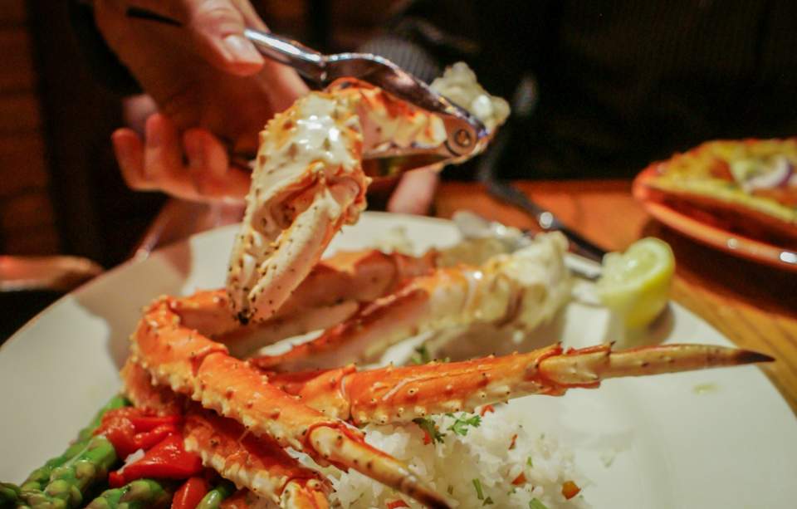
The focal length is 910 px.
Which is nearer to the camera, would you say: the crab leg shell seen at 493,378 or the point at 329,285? The crab leg shell seen at 493,378.
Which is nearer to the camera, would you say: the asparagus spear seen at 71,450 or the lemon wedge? The asparagus spear.
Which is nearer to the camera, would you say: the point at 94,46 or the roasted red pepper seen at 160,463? The roasted red pepper seen at 160,463.
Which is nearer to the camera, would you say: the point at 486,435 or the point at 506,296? The point at 486,435.
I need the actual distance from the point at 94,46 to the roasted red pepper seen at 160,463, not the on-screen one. 28.3 cm.
